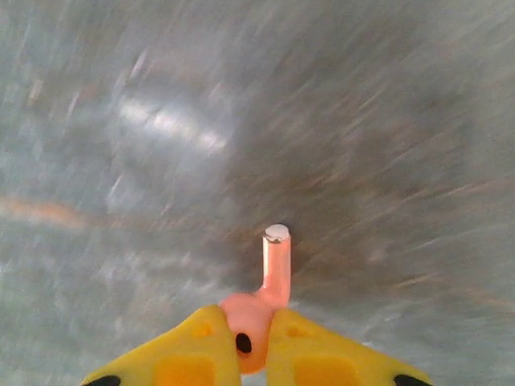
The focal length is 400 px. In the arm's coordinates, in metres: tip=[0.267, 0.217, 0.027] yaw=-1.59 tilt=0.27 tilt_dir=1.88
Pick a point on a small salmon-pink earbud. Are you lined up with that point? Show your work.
Small salmon-pink earbud: at (249, 312)
Where the gripper would land: (267, 298)
Gap right in the picture ≈ -0.001 m
Gap up in the picture ≈ 0.007 m (as if seen from straight overhead; perspective puts the point's pixel below the landing spot)
Picture right, in the arm's axes = (cos(yaw), sin(yaw)) = (cos(-1.59), sin(-1.59)) = (-0.019, -1.000)
Picture up, in the arm's axes = (-sin(yaw), cos(yaw)) = (1.000, -0.019)
Move = gap right * picture right + gap up * picture up = -0.001 * (-0.019, -1.000) + 0.007 * (1.000, -0.019) = (0.007, 0.001) m
New position = tip + move = (0.267, 0.217) + (0.007, 0.001) = (0.274, 0.218) m
Length of the move = sqrt(0.007^2 + 0.001^2) = 0.007 m
Lined up (within 0.02 m)? 0.007 < 0.02, so yes
